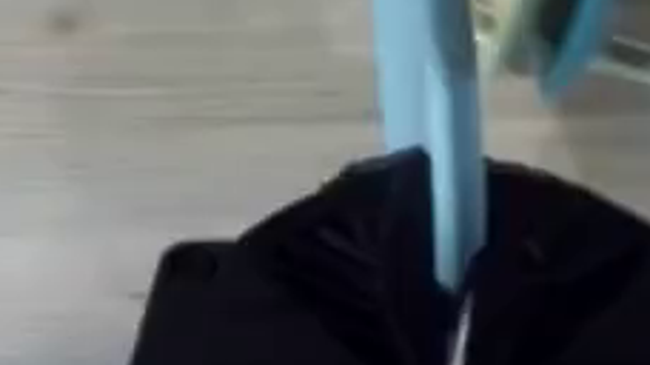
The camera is 45 centimetres above the work surface.
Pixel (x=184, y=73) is 0 centimetres above the work surface.
